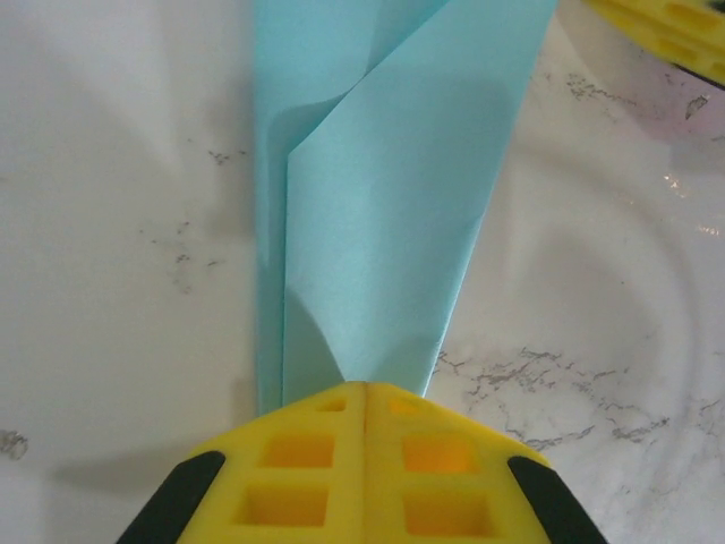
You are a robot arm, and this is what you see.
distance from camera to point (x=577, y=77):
121 millimeters
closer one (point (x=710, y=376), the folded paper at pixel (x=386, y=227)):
the folded paper at pixel (x=386, y=227)
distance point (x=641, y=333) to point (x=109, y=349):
147 millimeters
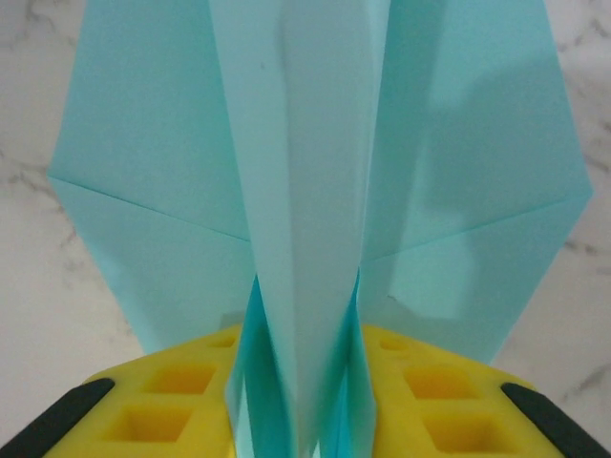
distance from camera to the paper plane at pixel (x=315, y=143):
77 millimeters
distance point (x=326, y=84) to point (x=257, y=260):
41 millimeters
